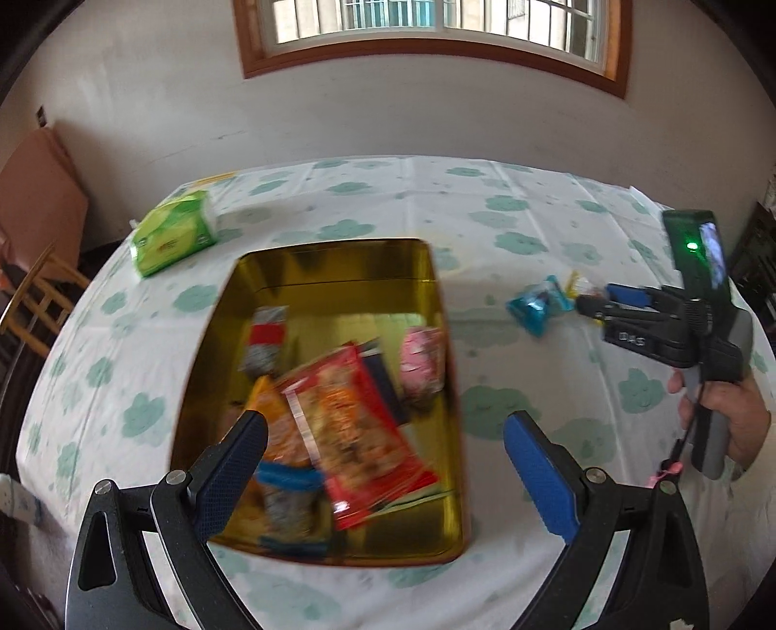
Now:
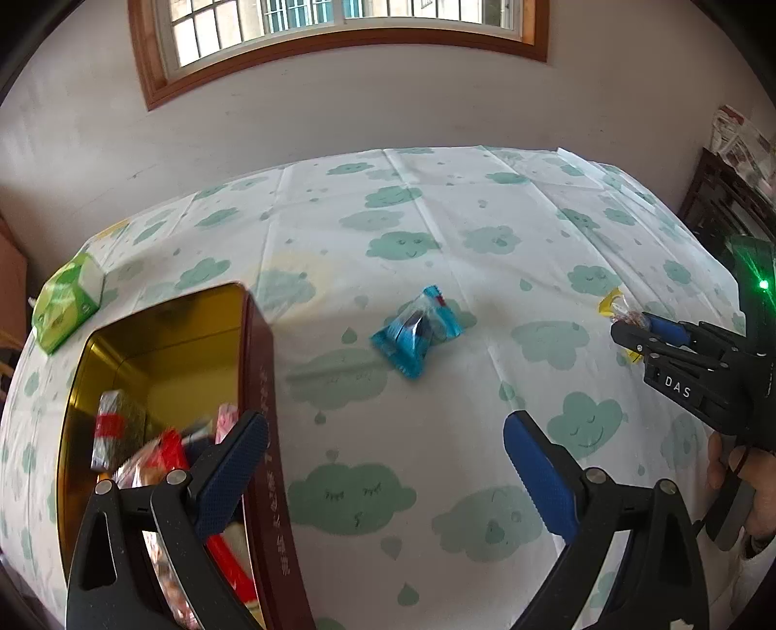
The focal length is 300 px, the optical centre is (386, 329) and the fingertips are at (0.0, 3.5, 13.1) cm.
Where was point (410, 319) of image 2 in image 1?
[540, 294]
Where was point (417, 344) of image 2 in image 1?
[544, 312]
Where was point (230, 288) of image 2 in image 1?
[410, 242]
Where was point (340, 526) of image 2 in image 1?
[486, 432]
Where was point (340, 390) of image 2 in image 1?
[486, 335]
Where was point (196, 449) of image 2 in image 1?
[374, 362]
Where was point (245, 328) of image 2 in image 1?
[436, 273]
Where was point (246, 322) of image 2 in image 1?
[435, 269]
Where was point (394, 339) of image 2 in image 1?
[524, 307]
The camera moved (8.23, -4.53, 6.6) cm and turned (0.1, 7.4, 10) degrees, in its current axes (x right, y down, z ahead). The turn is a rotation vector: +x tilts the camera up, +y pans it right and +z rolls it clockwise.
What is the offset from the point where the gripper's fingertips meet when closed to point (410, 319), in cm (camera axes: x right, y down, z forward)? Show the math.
In image 1: (540, 294)
Lens distortion: too large to triangulate
Estimated depth ≈ 18.8 cm
Right of the camera = (x - centre x) × depth / focal length = (410 - 386) × 18.8 / 300 = 1.5 cm
Down from the camera = (y - centre y) × depth / focal length = (319 - 329) × 18.8 / 300 = -0.6 cm
Offset = (right, down, depth) - fingertips = (1.5, -0.6, 18.8) - (0.0, 3.5, 13.1) = (1.5, -4.1, 5.7) cm
Between the fingers? no
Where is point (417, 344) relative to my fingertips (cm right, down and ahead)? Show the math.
In image 1: (544, 312)
Lens distortion: too large to triangulate
Estimated depth ≈ 18.3 cm
Right of the camera = (x - centre x) × depth / focal length = (417 - 386) × 18.3 / 300 = 1.9 cm
Down from the camera = (y - centre y) × depth / focal length = (344 - 329) × 18.3 / 300 = 0.9 cm
Offset = (right, down, depth) - fingertips = (1.9, 0.9, 18.3) - (0.0, 3.5, 13.1) = (1.9, -2.6, 5.2) cm
Between the fingers? no
